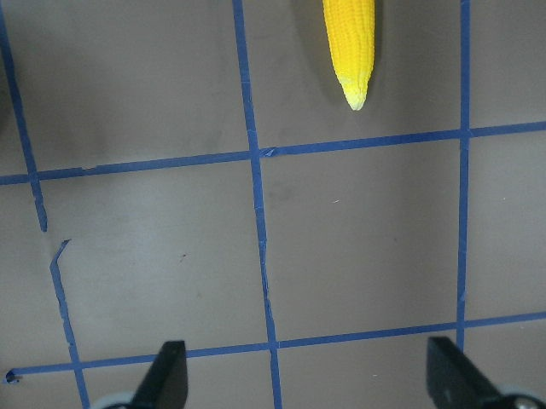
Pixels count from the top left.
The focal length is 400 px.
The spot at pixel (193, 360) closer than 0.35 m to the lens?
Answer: no
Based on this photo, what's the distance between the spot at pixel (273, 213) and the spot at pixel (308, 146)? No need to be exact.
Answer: 9 cm
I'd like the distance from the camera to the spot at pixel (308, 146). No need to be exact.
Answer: 44 cm
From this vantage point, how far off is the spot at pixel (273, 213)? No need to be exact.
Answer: 46 cm
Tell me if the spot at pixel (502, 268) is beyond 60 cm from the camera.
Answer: no
